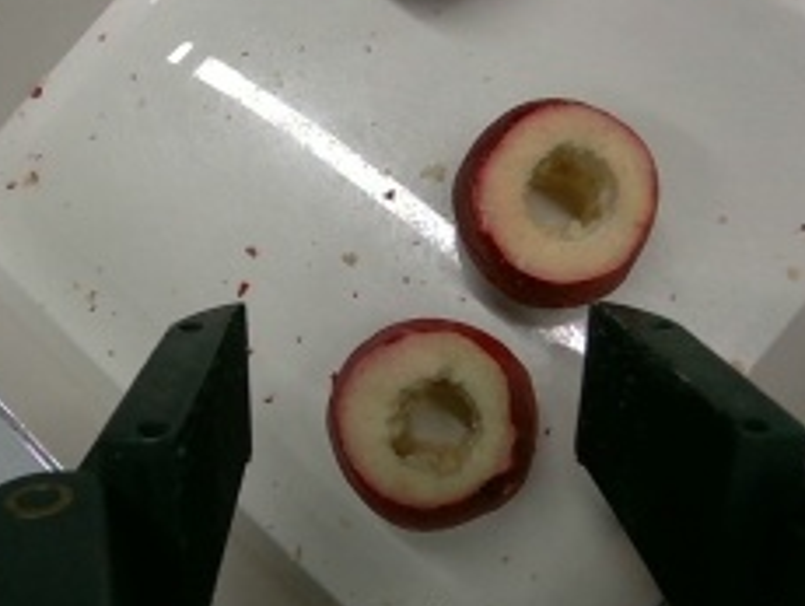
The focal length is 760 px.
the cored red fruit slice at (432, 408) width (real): 3 cm
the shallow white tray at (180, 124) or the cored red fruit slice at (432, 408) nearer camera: the cored red fruit slice
